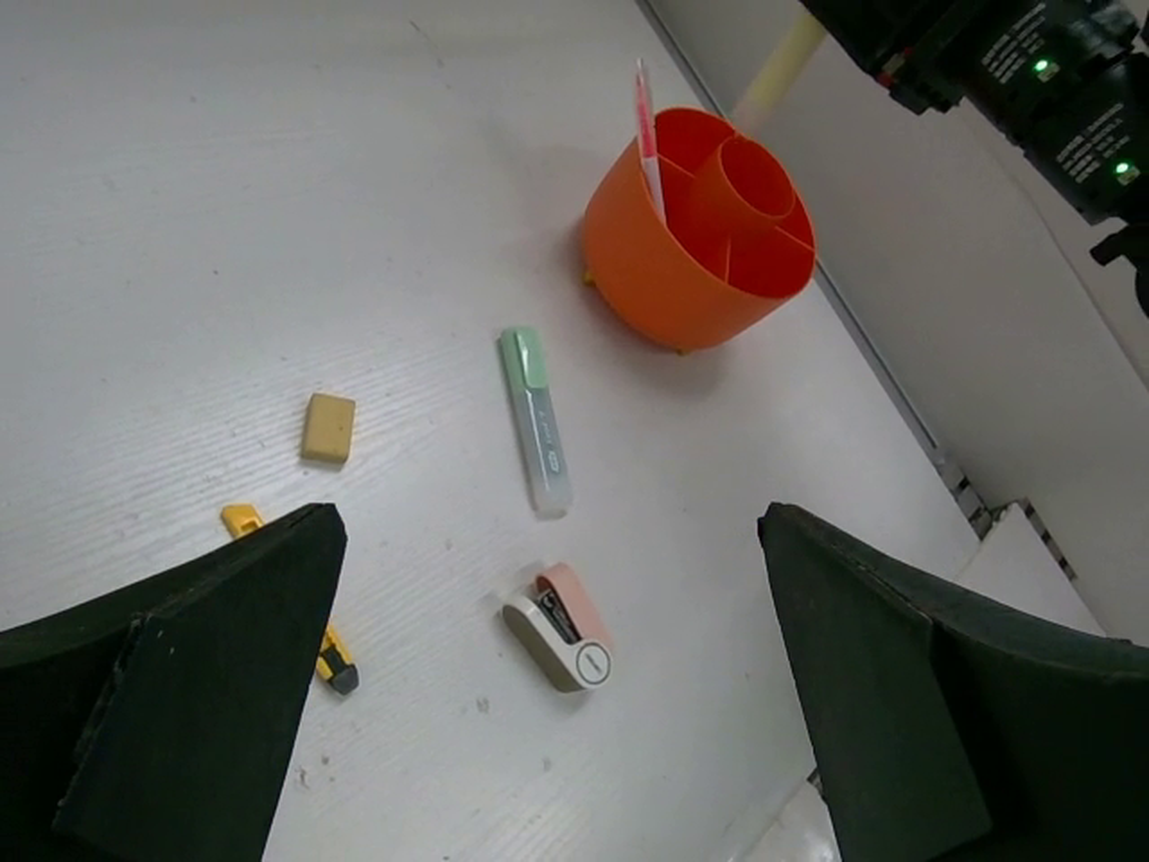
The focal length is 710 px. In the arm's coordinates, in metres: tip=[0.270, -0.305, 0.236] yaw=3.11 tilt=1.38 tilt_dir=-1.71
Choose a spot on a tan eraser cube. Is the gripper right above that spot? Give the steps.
Tan eraser cube: at (329, 422)
Where the gripper would land: (338, 665)
Error right in the image: about -0.023 m
Error up in the image: about 0.116 m
Image right, in the arm's axes = (cos(yaw), sin(yaw)) = (cos(3.11), sin(3.11)) = (-1.000, 0.032)
Image up, in the arm's axes = (-sin(yaw), cos(yaw)) = (-0.032, -1.000)
Move = error right * image right + error up * image up = -0.023 * (-1.000, 0.032) + 0.116 * (-0.032, -1.000) = (0.019, -0.117) m
Goal = tip + move = (0.270, -0.305) + (0.019, -0.117) = (0.289, -0.422) m
Distance to move = sqrt(0.019^2 + (-0.117)^2) = 0.119 m
Lined up (within 0.02 m)? 0.119 >= 0.02, so no
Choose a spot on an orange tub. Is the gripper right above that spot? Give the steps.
Orange tub: at (692, 279)
Where the gripper would land: (338, 665)
Error right in the image: about 0.160 m
Error up in the image: about 0.224 m
Image right, in the arm's axes = (cos(yaw), sin(yaw)) = (cos(3.11), sin(3.11)) = (-1.000, 0.032)
Image up, in the arm's axes = (-sin(yaw), cos(yaw)) = (-0.032, -1.000)
Move = error right * image right + error up * image up = 0.160 * (-1.000, 0.032) + 0.224 * (-0.032, -1.000) = (-0.167, -0.219) m
Goal = tip + move = (0.270, -0.305) + (-0.167, -0.219) = (0.103, -0.524) m
Distance to move = sqrt((-0.167)^2 + (-0.219)^2) = 0.275 m
Lined up (within 0.02 m)? 0.275 >= 0.02, so no
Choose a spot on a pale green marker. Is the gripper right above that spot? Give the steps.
Pale green marker: at (521, 345)
Where the gripper would land: (338, 665)
Error right in the image: about 0.080 m
Error up in the image: about 0.194 m
Image right, in the arm's axes = (cos(yaw), sin(yaw)) = (cos(3.11), sin(3.11)) = (-1.000, 0.032)
Image up, in the arm's axes = (-sin(yaw), cos(yaw)) = (-0.032, -1.000)
Move = error right * image right + error up * image up = 0.080 * (-1.000, 0.032) + 0.194 * (-0.032, -1.000) = (-0.086, -0.191) m
Goal = tip + move = (0.270, -0.305) + (-0.086, -0.191) = (0.184, -0.496) m
Distance to move = sqrt((-0.086)^2 + (-0.191)^2) = 0.209 m
Lined up (within 0.02 m)? 0.209 >= 0.02, so no
